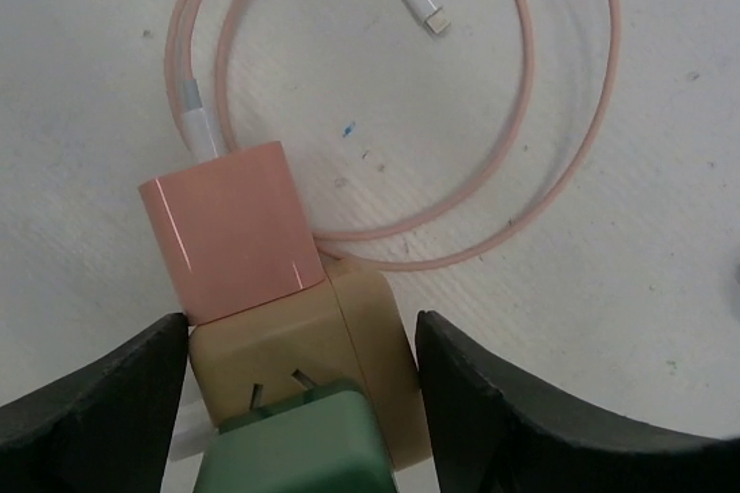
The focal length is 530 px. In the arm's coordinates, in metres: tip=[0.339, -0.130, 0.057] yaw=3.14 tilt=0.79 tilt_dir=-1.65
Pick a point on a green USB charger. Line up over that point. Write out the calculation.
Green USB charger: pixel (294, 481)
Spot straight below the gripper: (303, 323)
Gap right in the image ~ -0.004 m
Gap up in the image ~ -0.020 m
Image right, in the arm's axes = (cos(yaw), sin(yaw)) = (cos(3.14), sin(3.14)) = (-1.000, 0.002)
Image up, in the arm's axes = (-sin(yaw), cos(yaw)) = (-0.002, -1.000)
Move = gap right * image right + gap up * image up = -0.004 * (-1.000, 0.002) + (-0.020) * (-0.002, -1.000) = (0.004, 0.020) m
Target = tip + move = (0.339, -0.130) + (0.004, 0.020) = (0.343, -0.110) m
Length of the move = sqrt(0.004**2 + 0.020**2) = 0.02040 m
Lined up before moving (within 0.02 m)? 0.02040 >= 0.02, so no
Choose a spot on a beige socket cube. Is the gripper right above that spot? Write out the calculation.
Beige socket cube: pixel (338, 329)
Spot straight below the gripper: (303, 323)
Gap right in the image ~ 0.008 m
Gap up in the image ~ 0.001 m
Image right, in the arm's axes = (cos(yaw), sin(yaw)) = (cos(3.14), sin(3.14)) = (-1.000, 0.002)
Image up, in the arm's axes = (-sin(yaw), cos(yaw)) = (-0.002, -1.000)
Move = gap right * image right + gap up * image up = 0.008 * (-1.000, 0.002) + 0.001 * (-0.002, -1.000) = (-0.008, -0.001) m
Target = tip + move = (0.339, -0.130) + (-0.008, -0.001) = (0.331, -0.131) m
Length of the move = sqrt((-0.008)**2 + (-0.001)**2) = 0.008 m
Lined up (within 0.02 m)? 0.008 < 0.02, so yes
